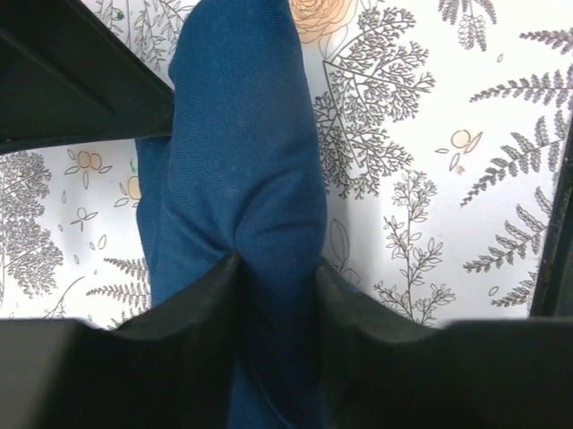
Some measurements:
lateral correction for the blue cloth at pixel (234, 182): Left.
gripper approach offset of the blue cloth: 0.3 inches.
